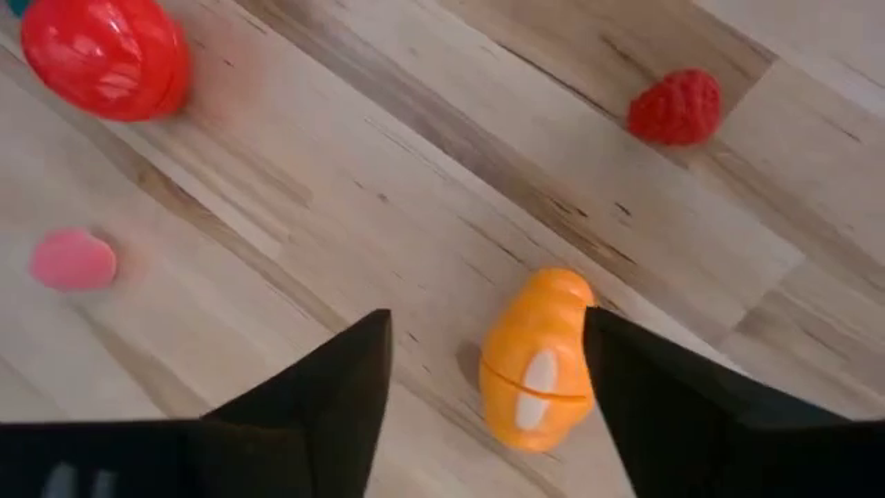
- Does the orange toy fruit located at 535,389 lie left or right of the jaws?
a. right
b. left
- a
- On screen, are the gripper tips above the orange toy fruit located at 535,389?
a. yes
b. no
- a
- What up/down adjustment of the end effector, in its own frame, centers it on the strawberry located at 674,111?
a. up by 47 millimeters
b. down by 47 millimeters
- a
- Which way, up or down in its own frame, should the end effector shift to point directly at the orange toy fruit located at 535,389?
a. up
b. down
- b
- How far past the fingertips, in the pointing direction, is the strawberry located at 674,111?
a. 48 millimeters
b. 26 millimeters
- a
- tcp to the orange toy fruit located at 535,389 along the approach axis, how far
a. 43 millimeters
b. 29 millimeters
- b
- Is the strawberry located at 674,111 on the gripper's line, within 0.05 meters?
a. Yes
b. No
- b
